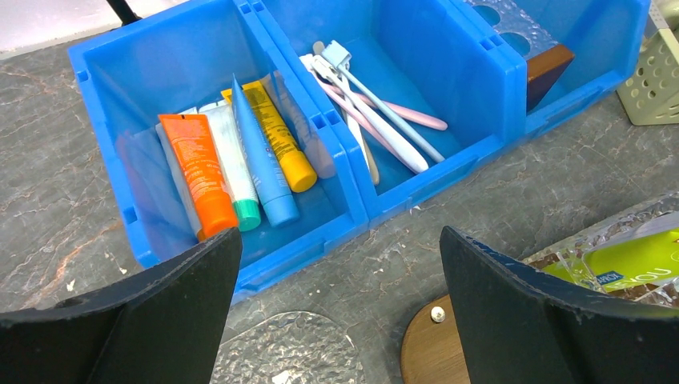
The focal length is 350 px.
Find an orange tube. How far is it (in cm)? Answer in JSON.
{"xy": [187, 127], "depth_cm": 33.6}
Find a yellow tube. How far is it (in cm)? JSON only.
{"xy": [298, 170], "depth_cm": 32.3}
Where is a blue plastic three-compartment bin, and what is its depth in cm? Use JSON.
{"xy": [435, 60], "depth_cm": 33.8}
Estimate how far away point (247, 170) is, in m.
0.33
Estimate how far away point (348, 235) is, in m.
0.29
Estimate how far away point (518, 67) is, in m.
0.27
